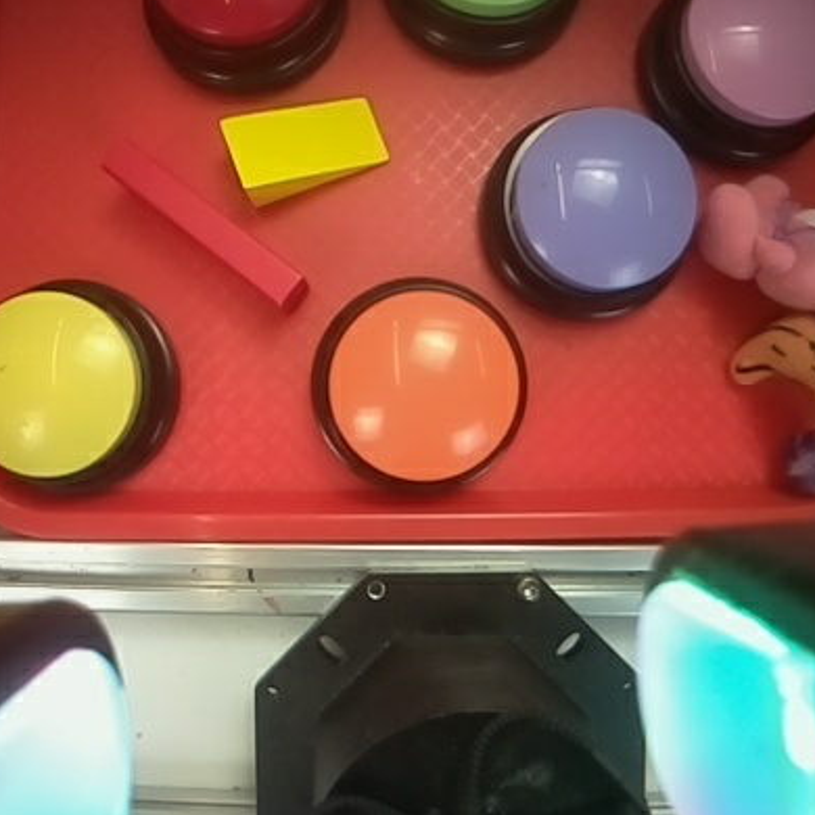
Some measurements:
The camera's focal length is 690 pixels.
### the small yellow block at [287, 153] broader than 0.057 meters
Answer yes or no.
no

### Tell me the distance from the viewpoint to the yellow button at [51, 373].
0.253 meters

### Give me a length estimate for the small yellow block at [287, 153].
0.061 meters

